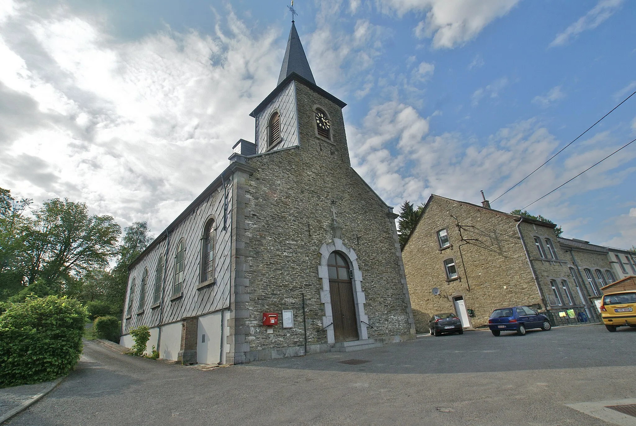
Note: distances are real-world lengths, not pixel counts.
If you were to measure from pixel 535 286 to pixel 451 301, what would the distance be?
5484 millimetres

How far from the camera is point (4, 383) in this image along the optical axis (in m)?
6.26

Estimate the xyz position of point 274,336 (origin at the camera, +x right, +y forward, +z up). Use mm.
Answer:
(-1294, 9320, -3709)

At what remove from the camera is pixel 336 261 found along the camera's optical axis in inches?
491

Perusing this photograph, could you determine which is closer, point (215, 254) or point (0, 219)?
point (215, 254)

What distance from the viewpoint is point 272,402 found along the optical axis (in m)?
4.66

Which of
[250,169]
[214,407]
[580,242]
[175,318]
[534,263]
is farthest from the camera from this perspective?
[580,242]

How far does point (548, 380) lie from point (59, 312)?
10.5m

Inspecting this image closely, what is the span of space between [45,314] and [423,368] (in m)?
8.90

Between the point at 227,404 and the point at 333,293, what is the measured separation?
7401 millimetres

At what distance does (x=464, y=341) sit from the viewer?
37.0 ft

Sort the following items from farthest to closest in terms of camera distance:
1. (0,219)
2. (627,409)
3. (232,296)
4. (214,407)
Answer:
1. (0,219)
2. (232,296)
3. (214,407)
4. (627,409)

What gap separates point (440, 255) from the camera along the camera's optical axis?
2252 cm

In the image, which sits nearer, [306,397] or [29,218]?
[306,397]

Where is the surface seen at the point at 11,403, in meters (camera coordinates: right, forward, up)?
(-4.90, 4.95, -3.04)

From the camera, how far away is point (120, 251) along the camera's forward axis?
33906mm

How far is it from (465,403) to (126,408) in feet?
16.1

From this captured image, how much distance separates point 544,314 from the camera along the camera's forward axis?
52.3ft

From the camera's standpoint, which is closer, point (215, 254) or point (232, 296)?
point (232, 296)

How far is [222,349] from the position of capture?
29.2 feet

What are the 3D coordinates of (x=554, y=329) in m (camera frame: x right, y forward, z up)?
(10.63, 13.91, -5.24)

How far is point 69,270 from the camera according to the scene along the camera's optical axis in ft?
97.6

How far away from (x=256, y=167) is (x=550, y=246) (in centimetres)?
1944
